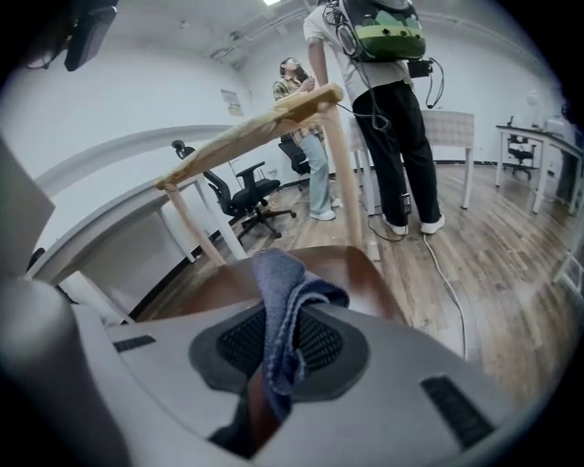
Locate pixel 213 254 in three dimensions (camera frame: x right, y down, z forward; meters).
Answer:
(-0.187, 0.055, 0.326)

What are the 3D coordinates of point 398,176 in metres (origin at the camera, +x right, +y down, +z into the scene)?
(0.605, -0.303, 0.596)

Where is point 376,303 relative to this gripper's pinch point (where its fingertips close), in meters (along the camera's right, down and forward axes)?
(0.121, 0.037, 0.039)

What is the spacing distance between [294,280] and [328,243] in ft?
2.92

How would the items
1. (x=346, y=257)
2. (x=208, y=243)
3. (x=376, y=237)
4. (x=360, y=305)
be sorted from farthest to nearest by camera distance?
(x=376, y=237)
(x=208, y=243)
(x=346, y=257)
(x=360, y=305)

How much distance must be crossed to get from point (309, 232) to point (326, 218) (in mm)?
210

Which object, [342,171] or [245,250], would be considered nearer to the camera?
[342,171]

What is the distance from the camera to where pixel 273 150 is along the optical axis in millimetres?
2680

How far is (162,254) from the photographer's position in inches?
43.53

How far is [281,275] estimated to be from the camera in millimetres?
94

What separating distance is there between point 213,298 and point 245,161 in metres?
2.53

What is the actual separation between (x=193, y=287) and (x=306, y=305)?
1.25 meters

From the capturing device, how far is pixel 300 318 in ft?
0.28

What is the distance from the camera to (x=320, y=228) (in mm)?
1122

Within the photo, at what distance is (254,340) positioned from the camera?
0.239ft

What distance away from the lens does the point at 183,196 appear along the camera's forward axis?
1.34 m

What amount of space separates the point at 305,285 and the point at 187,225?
309mm

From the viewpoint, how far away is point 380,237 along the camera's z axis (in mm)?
794

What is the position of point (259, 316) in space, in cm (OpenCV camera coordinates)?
(-1.7, 5.3, 7.8)

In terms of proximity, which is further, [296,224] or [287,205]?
[287,205]

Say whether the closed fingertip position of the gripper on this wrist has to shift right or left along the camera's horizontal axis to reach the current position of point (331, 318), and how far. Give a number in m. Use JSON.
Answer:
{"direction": "right", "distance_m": 0.031}

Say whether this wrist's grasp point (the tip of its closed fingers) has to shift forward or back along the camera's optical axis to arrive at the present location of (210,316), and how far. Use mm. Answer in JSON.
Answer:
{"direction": "back", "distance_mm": 42}

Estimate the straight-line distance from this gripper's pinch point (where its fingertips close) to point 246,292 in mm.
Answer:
156

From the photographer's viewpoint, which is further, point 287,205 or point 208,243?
point 287,205

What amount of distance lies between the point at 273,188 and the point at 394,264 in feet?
3.33

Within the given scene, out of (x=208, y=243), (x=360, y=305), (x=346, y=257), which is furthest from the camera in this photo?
(x=208, y=243)

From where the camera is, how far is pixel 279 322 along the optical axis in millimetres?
81
